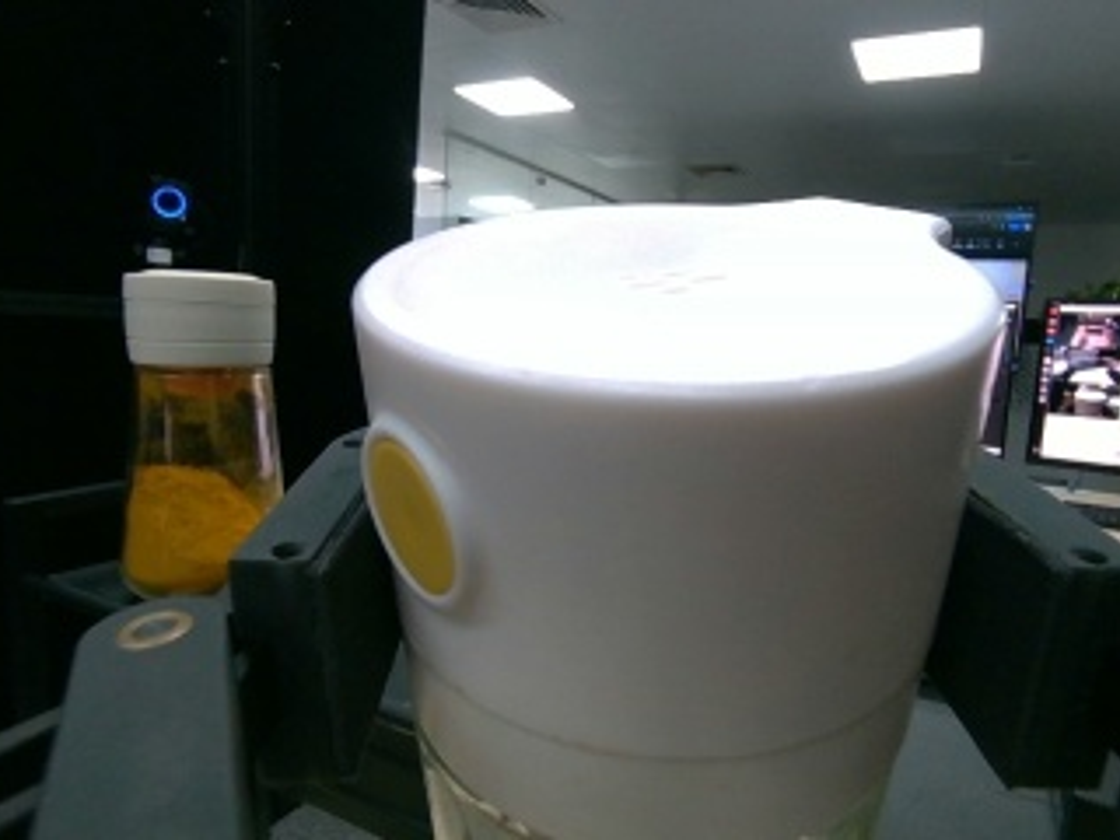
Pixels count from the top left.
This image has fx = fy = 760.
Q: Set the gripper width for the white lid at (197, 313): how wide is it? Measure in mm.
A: I'd estimate 33 millimetres.
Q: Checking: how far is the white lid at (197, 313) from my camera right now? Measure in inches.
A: Roughly 10.3 inches from the viewpoint.
